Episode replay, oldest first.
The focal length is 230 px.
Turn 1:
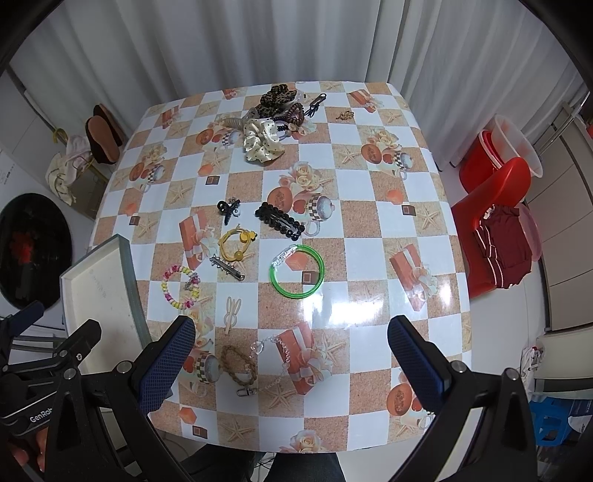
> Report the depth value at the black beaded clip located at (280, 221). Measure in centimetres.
35.2cm
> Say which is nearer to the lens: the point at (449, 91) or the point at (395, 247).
the point at (395, 247)
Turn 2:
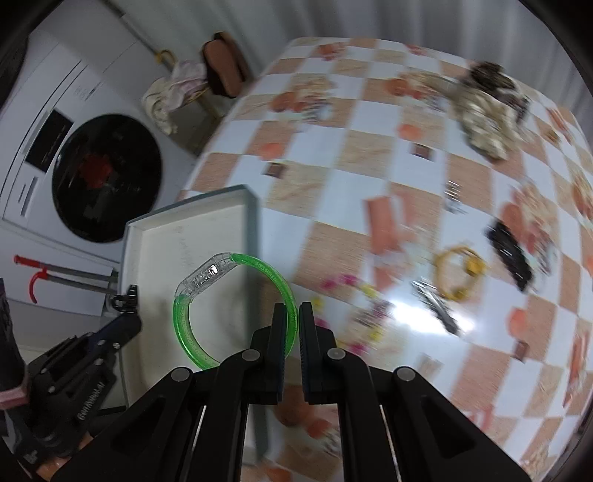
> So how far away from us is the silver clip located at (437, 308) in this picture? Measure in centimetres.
17.2cm
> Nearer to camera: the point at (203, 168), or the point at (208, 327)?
the point at (208, 327)
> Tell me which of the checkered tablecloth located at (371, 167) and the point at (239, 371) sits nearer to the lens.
the point at (239, 371)
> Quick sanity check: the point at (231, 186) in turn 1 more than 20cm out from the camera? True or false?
true
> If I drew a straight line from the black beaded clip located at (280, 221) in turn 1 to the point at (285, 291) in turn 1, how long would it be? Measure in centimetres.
11.0cm
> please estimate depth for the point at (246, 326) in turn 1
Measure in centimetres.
30.9cm
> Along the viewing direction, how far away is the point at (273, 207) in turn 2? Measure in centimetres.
25.1cm
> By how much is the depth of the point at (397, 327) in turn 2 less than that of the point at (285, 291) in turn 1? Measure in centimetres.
13.7cm
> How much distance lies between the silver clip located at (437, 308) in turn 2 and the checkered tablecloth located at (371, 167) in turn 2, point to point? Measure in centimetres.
16.1cm
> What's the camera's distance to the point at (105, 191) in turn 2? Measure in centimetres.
61.1cm
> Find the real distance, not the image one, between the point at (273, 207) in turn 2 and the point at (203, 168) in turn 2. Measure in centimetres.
14.3cm
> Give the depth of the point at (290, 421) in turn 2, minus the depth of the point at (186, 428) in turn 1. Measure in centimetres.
-7.0cm
